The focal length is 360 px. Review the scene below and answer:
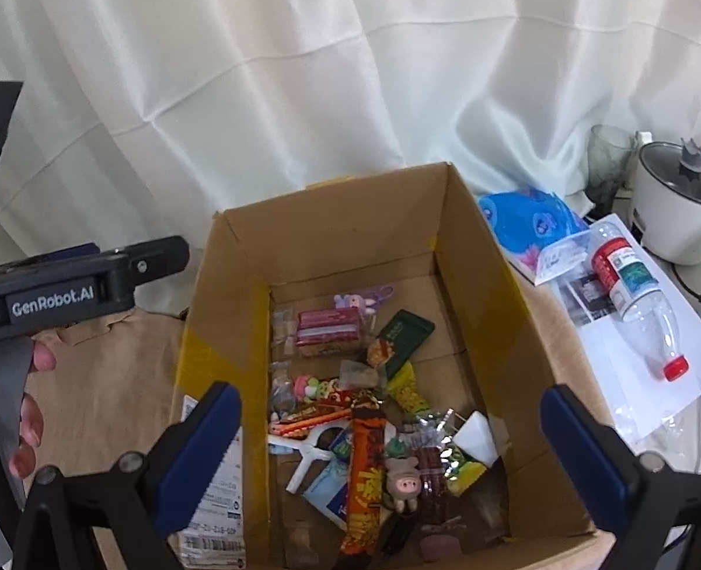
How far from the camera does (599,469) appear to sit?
0.064 meters

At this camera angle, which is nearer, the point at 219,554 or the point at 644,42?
the point at 219,554

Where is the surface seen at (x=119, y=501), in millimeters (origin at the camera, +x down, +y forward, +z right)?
(48, 57, -54)

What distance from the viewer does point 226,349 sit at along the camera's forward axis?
0.309 metres

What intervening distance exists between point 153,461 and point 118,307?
0.251ft

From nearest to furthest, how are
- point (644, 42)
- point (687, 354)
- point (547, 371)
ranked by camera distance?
point (547, 371) → point (687, 354) → point (644, 42)

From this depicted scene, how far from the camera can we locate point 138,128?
0.890 feet

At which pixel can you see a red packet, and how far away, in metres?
[328, 330], 0.380 metres

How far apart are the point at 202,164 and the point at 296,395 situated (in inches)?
10.14

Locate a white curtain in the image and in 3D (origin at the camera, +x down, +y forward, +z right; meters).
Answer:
(390, 31), at (-0.253, 0.291, 0.033)

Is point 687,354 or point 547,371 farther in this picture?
point 687,354

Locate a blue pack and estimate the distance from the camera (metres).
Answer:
(529, 224), 0.376 metres

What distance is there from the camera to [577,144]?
383 millimetres

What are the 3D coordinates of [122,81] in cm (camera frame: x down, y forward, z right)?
(-18.2, 23.9, -21.6)

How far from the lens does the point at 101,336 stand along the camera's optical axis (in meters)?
0.520

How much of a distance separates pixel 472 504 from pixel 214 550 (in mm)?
217

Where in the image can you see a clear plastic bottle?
(634, 311)

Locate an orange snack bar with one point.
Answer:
[363, 487]

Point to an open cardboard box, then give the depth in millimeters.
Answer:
[331,235], 386 millimeters

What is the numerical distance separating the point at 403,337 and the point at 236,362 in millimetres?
181

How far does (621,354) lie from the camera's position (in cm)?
31.7

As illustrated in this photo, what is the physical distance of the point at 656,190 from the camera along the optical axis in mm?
327

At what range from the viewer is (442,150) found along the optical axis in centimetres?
44.0
